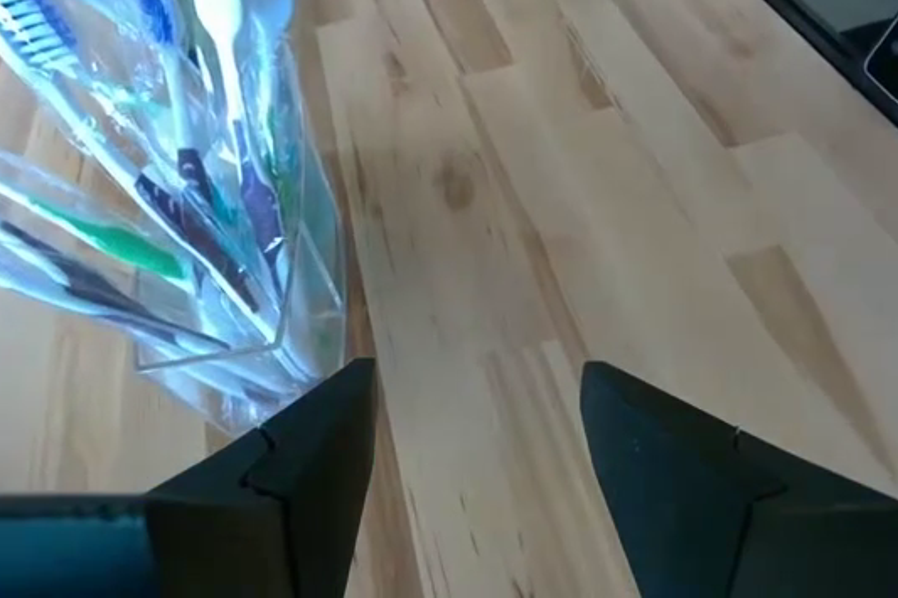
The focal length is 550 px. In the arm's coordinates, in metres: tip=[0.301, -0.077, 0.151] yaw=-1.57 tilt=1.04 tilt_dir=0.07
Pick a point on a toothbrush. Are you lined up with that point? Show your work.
Toothbrush: pixel (22, 27)
Going straight down, the gripper lands at: (498, 568)
Error right in the image ≈ -0.104 m
Error up in the image ≈ 0.078 m
Image right, in the arm's axes = (cos(yaw), sin(yaw)) = (cos(-1.57), sin(-1.57)) = (0.001, -1.000)
Image up, in the arm's axes = (-sin(yaw), cos(yaw)) = (1.000, 0.001)
Move = error right × image right + error up × image up = -0.104 × (0.001, -1.000) + 0.078 × (1.000, 0.001) = (0.078, 0.104) m
New position = tip + move = (0.301, -0.077) + (0.078, 0.104) = (0.379, 0.027) m
Distance to move = √(0.078² + 0.104²) = 0.130 m
Lined up (within 0.02 m)? 0.130 ≥ 0.02, so no
